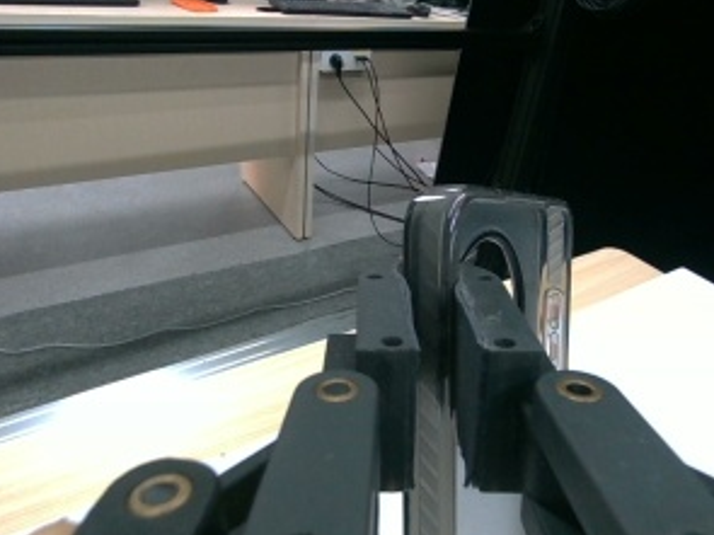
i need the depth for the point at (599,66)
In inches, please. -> 50 in.
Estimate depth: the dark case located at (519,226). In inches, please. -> 5 in.
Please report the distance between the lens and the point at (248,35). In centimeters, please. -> 103 cm.
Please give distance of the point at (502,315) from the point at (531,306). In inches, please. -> 2 in.
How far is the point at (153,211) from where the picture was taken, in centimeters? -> 203 cm.
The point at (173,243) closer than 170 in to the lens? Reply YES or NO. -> YES.
